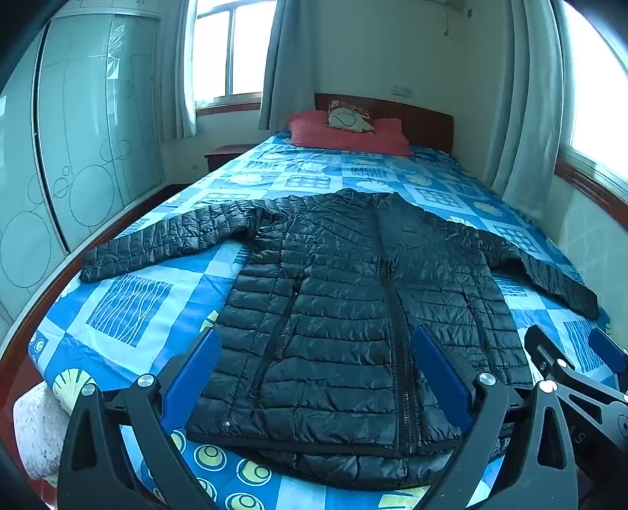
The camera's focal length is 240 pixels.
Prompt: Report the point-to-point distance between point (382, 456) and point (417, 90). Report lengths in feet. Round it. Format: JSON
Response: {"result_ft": 7}

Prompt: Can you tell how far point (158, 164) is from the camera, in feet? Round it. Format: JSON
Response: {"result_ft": 6}

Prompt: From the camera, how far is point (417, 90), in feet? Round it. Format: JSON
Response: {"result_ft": 5}

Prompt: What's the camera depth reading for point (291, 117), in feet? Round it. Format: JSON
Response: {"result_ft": 5}

